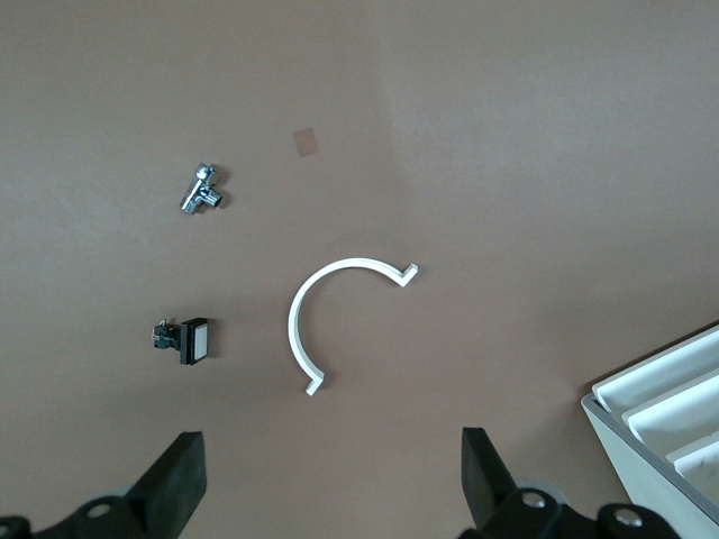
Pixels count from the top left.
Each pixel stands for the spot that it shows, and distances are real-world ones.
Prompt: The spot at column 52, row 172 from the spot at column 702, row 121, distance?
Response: 751mm

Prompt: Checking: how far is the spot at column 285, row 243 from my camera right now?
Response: It's roughly 514mm from the lens.

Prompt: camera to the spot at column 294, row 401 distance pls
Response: Estimated at 540mm.

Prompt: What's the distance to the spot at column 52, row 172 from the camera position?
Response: That's 508mm.

